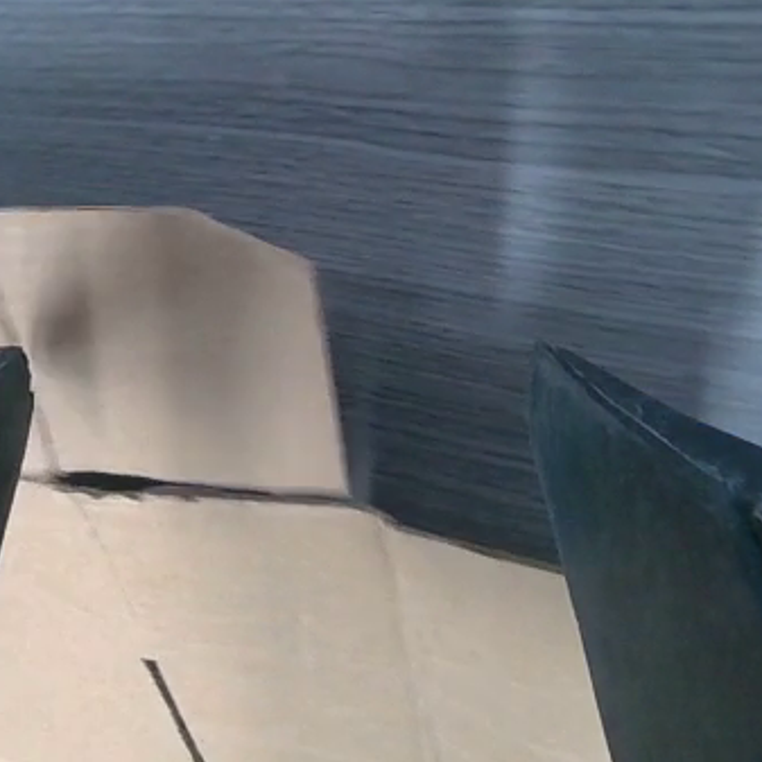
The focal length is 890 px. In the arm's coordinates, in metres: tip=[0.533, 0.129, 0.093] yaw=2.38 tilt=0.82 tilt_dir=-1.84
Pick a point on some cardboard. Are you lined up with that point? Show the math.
Cardboard: pixel (322, 643)
Where the gripper would land if lowered straight down: (412, 279)
Gap right in the picture ~ -0.025 m
Gap up in the picture ~ -0.107 m
Picture right, in the arm's axes = (cos(yaw), sin(yaw)) = (cos(2.38), sin(2.38)) = (-0.724, 0.690)
Picture up, in the arm's axes = (-sin(yaw), cos(yaw)) = (-0.690, -0.724)
Move = gap right * picture right + gap up * picture up = -0.025 * (-0.724, 0.690) + (-0.107) * (-0.690, -0.724) = (0.092, 0.060) m
New position = tip + move = (0.533, 0.129) + (0.092, 0.060) = (0.625, 0.189) m
Distance to move = sqrt(0.092**2 + 0.060**2) = 0.110 m
Lined up (within 0.02 m)? 0.110 >= 0.02, so no
